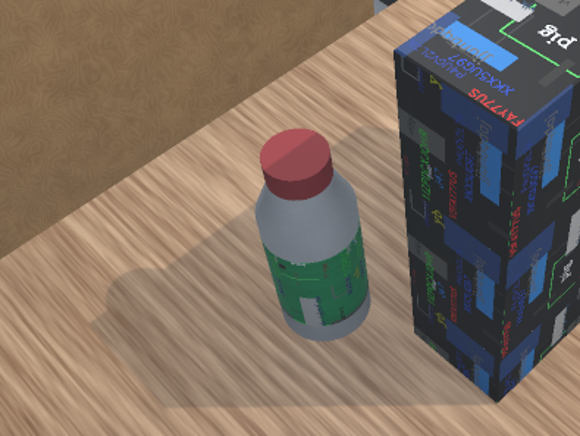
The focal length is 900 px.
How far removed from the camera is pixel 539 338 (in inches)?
16.23

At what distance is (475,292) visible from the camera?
371 millimetres

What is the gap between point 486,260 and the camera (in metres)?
0.345

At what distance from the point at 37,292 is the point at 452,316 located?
0.763ft

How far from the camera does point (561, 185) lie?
326 millimetres

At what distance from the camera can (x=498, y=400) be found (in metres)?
0.422

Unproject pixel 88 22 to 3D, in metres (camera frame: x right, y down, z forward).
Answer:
(-0.174, -0.171, 0.818)

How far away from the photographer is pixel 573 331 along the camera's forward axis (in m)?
0.442

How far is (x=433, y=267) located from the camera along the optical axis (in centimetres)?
38.9

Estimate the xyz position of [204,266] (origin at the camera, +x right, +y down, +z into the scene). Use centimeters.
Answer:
(-4.6, 2.6, 50.2)

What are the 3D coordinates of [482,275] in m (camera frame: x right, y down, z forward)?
(0.077, 0.023, 0.356)

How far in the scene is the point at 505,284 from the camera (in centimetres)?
34.4

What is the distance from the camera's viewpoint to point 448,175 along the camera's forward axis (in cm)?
32.9
